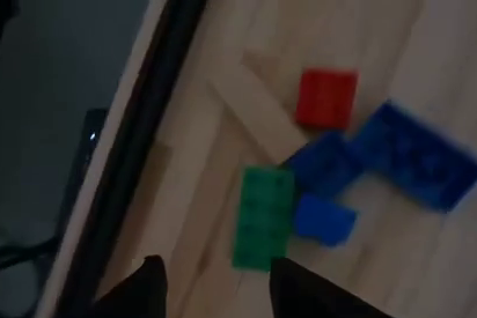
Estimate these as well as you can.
| three-part end effector move to the blue brick at (419, 156) | 5 in to the right / 1 in up / 4 in forward |
| three-part end effector move to the red brick at (327, 97) | 3 in to the right / 2 in up / 5 in forward |
| forward TCP travel left to the green brick at (265, 216) | 5 in |
| the green brick at (265, 216) lateral side relative to the gripper | right |
